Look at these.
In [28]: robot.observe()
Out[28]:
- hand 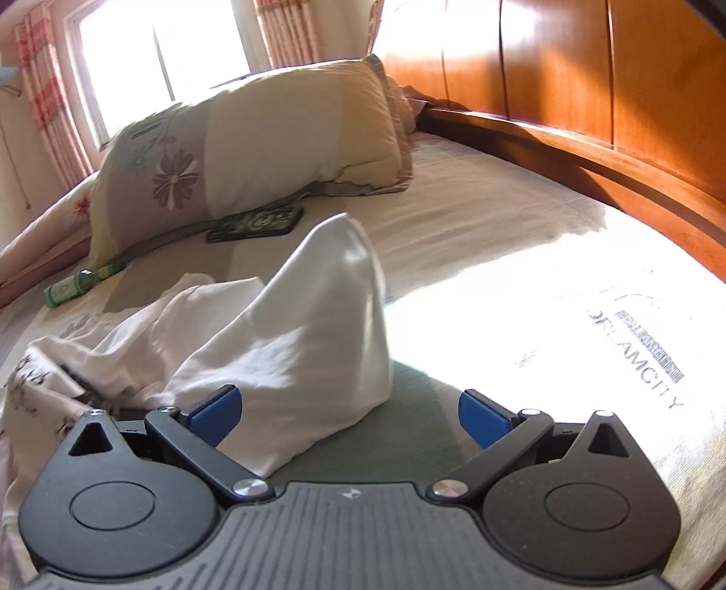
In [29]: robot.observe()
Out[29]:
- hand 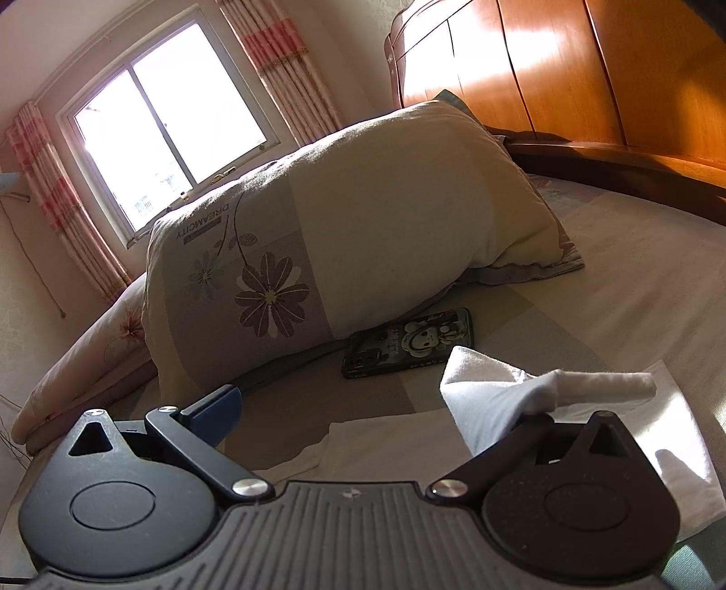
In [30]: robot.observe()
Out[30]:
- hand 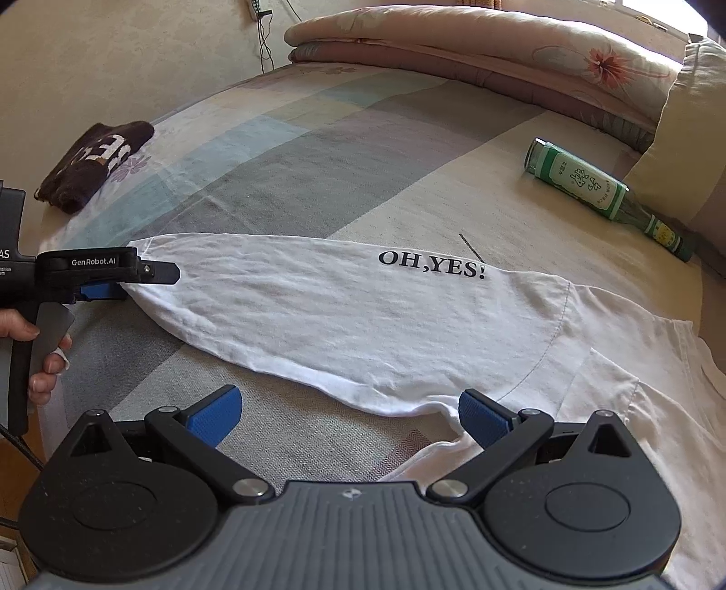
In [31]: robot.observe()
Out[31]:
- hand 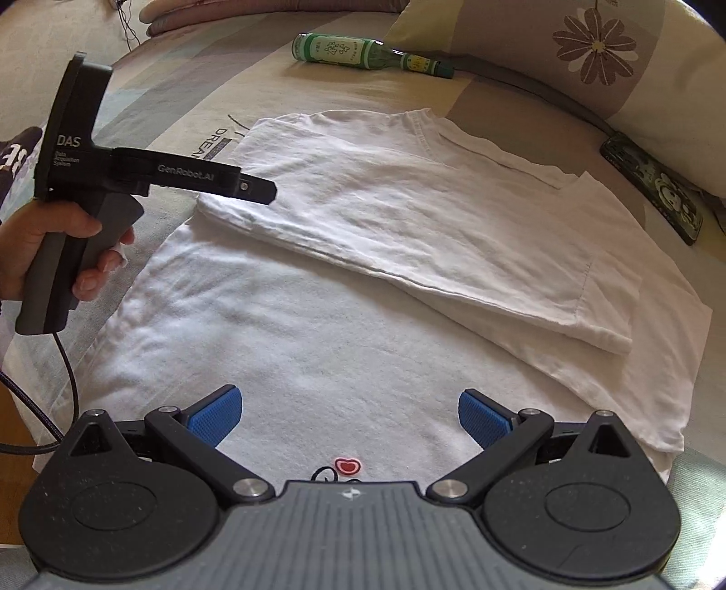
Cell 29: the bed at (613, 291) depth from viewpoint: 283 millimeters
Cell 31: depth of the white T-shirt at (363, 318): 222 millimeters
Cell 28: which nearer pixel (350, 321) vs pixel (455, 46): pixel (350, 321)
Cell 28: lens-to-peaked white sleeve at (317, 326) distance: 196 millimeters
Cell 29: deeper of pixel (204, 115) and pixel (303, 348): pixel (204, 115)
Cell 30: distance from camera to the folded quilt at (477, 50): 517 millimeters
